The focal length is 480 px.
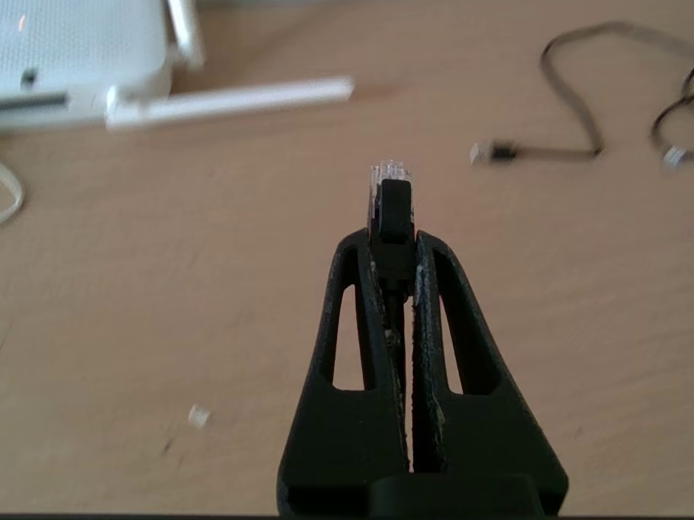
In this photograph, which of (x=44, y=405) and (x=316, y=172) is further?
(x=316, y=172)

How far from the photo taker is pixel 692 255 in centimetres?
35.4

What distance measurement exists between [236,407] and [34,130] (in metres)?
0.273

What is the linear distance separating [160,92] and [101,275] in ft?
0.497

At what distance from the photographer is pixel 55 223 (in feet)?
1.072

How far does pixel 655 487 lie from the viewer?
0.877ft

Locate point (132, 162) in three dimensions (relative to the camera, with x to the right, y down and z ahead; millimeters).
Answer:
(-162, -73, 356)

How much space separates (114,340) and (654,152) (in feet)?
1.454

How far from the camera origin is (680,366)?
0.307 meters

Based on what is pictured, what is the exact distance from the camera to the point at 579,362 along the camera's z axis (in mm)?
303

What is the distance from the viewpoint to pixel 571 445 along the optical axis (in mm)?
275

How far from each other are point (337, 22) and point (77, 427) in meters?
0.398

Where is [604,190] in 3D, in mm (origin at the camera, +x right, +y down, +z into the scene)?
(205, -56, 378)

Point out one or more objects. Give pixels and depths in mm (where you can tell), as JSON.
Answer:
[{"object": "ethernet cable", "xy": [377, 181]}, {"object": "router", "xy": [18, 66], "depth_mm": 347}]

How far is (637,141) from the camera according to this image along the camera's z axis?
0.407m

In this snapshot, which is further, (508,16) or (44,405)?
(508,16)

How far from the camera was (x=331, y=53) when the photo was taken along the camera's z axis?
1.415ft

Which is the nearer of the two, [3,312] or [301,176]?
[3,312]
